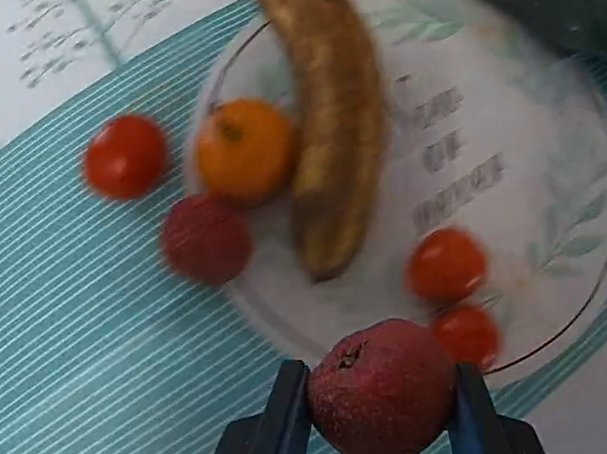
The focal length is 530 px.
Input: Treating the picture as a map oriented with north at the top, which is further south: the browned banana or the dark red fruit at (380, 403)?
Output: the dark red fruit
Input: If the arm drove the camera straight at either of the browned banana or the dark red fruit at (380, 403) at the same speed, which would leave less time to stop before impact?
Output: the dark red fruit
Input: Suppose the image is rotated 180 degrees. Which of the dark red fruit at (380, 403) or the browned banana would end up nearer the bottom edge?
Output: the browned banana
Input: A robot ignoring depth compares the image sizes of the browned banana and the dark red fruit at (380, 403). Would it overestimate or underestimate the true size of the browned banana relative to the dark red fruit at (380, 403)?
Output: underestimate
